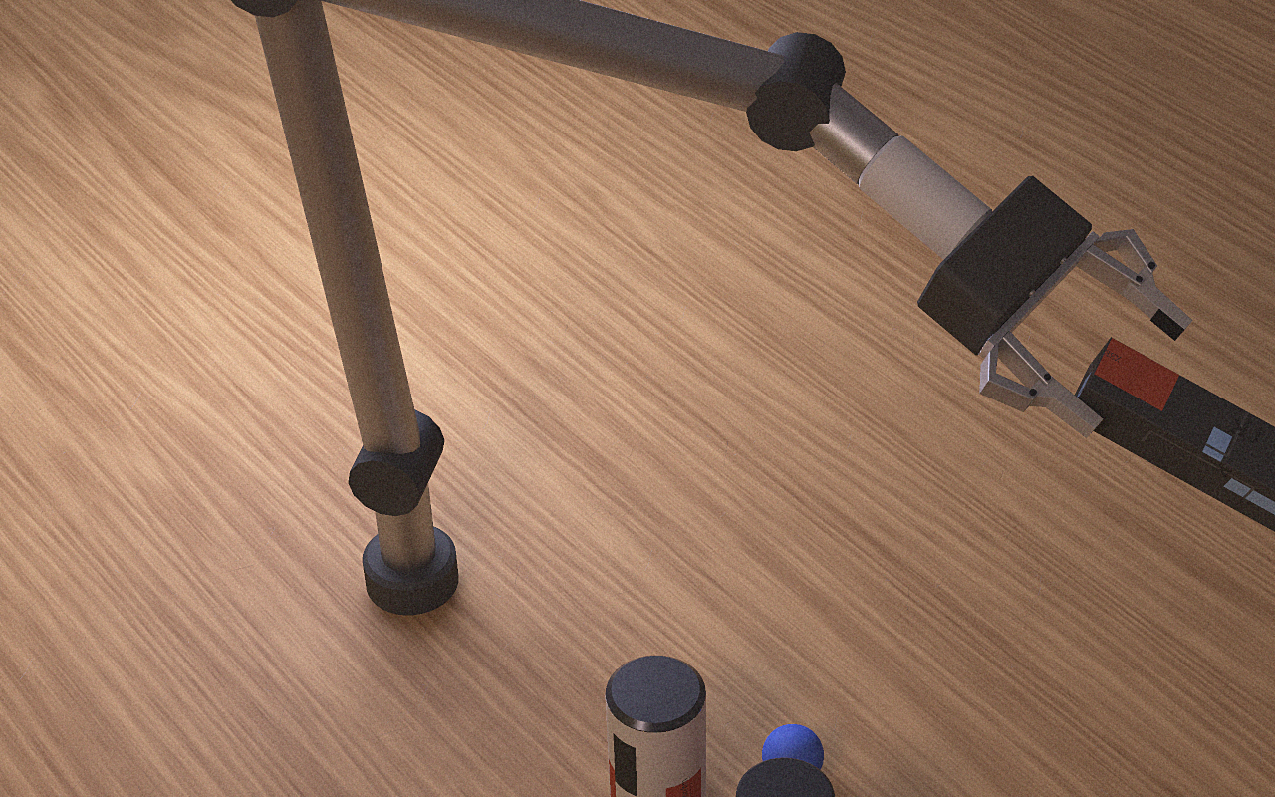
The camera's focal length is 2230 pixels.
### Which is further off, the spot at (874, 278) or the spot at (661, 766)?
A) the spot at (874, 278)
B) the spot at (661, 766)
A)

### Between the spot at (234, 175) and the can near (656, 729), which is further from where the shot was taken?
A) the spot at (234, 175)
B) the can near (656, 729)
A)

### Camera distance of the spot at (61, 448)?
A) 3.76 m
B) 1.82 m
B)

